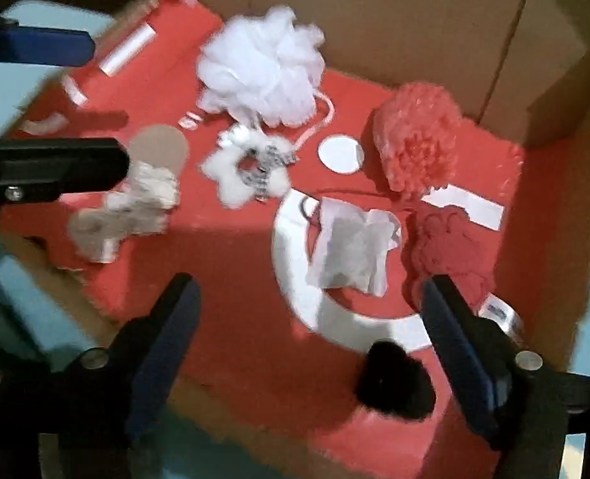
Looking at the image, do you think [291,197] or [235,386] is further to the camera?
[291,197]

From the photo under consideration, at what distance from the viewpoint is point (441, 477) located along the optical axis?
0.170m

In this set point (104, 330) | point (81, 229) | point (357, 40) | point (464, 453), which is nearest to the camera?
point (464, 453)

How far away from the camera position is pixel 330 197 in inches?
9.47

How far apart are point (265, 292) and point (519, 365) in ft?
0.551

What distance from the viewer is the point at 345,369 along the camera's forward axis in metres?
0.206

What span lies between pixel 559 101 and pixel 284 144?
19.5 cm

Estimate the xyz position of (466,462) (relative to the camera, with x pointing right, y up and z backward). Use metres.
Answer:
(0.085, -0.118, -0.164)

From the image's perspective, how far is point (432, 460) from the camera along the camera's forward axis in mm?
178

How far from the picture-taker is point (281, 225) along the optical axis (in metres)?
0.244

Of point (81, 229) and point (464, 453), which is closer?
point (464, 453)

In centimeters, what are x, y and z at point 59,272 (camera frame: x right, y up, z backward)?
(-15.0, -2.6, -21.9)

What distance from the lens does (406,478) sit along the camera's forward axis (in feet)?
0.573

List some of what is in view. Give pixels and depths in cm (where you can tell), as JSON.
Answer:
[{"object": "white mesh puff", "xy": [263, 73]}, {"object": "red pouf", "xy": [417, 142], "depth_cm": 21.2}, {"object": "red cardboard box", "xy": [248, 332], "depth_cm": 21.7}, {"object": "black pompom", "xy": [395, 387], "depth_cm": 17.0}]

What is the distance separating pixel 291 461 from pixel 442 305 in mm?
114

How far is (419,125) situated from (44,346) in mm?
280

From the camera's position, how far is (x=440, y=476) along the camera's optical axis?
171 millimetres

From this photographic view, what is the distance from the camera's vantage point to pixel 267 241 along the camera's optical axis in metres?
0.240
